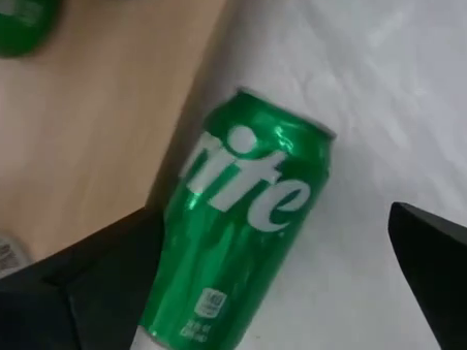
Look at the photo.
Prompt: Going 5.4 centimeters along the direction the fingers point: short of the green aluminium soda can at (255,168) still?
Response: no

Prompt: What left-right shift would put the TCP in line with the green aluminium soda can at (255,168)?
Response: 0.9 centimeters to the left

